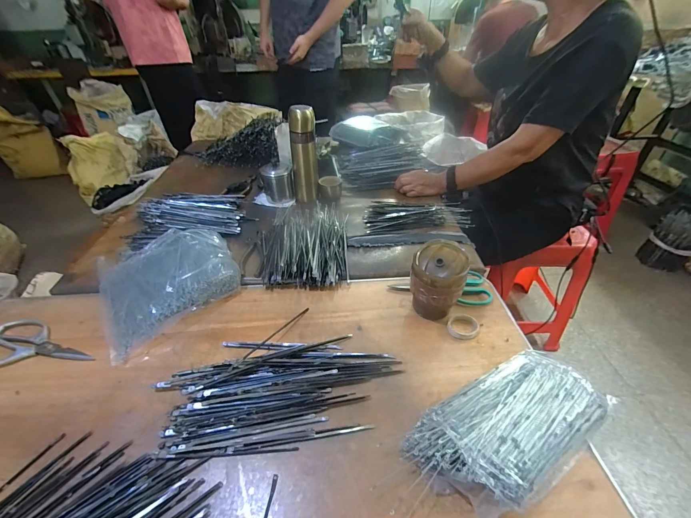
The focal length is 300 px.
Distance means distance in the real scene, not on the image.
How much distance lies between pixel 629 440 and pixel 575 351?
32.0 centimetres

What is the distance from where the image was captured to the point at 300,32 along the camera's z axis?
1.516 m

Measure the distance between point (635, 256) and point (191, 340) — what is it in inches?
84.93

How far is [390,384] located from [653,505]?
0.982 meters

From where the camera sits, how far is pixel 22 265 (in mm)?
1630

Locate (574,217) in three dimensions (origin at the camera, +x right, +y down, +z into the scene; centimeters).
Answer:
(63.4, -11.6, 83.1)

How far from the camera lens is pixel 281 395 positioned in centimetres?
40.9

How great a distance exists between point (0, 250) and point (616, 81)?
2.503 m

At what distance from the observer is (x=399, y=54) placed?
234.7 cm

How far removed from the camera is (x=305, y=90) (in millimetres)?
1687

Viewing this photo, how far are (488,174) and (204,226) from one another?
71.6cm

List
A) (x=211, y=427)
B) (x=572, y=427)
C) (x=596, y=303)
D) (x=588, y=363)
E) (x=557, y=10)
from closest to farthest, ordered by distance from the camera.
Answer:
(x=572, y=427) < (x=211, y=427) < (x=557, y=10) < (x=588, y=363) < (x=596, y=303)

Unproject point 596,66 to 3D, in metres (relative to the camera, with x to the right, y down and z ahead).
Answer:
(0.516, -0.397, 0.616)

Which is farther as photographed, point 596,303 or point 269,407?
point 596,303

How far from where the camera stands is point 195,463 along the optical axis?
0.358 m

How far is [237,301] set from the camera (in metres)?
0.570

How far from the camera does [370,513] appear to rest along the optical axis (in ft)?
1.046

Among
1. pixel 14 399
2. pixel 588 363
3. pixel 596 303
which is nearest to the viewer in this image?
pixel 14 399

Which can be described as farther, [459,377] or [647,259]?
[647,259]

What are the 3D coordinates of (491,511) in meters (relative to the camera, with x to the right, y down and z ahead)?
(0.143, 0.247, 0.293)

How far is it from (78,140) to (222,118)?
2.531 ft

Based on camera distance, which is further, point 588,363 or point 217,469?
point 588,363

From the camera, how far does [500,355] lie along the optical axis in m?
0.458
